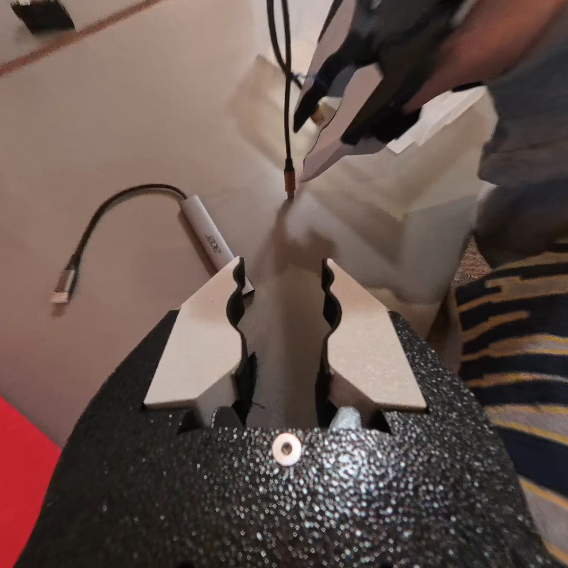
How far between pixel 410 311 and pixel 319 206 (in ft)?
0.466

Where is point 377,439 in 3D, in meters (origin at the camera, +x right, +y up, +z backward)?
(0.020, -0.033, -0.051)

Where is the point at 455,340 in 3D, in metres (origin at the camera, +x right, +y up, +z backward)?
(0.155, -0.051, -0.215)

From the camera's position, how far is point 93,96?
299 mm

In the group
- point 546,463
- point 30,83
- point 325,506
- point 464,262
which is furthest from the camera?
point 30,83

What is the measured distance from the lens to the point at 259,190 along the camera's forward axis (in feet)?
0.868

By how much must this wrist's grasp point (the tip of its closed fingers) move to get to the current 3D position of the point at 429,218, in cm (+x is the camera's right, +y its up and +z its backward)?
(16.3, 5.8, -11.5)

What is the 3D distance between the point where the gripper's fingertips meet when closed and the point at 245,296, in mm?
81

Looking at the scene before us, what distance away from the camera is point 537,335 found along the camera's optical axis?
5.54 inches

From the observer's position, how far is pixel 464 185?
0.289 m

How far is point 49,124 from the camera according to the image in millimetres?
277

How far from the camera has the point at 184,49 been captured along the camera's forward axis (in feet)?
1.139

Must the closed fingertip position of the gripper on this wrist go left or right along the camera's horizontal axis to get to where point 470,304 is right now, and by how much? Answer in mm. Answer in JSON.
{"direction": "right", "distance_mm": 159}

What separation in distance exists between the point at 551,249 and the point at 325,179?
20.6 centimetres

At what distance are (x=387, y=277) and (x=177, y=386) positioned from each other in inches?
8.66

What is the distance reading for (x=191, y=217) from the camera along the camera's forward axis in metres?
0.237

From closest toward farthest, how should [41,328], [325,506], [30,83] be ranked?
[325,506], [41,328], [30,83]

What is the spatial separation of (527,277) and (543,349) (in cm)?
6.8

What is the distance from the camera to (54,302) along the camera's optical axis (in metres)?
0.206

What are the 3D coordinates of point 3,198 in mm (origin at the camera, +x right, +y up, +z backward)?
(-280, 86, -238)

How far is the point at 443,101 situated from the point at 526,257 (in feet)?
0.645

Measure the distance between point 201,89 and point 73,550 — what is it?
420 mm

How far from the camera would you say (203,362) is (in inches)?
2.85

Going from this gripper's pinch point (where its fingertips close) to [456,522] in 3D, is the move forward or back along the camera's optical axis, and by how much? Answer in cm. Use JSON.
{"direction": "back", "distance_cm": 11.2}

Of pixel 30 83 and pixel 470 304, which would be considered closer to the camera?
pixel 470 304

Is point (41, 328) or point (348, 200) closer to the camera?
point (41, 328)
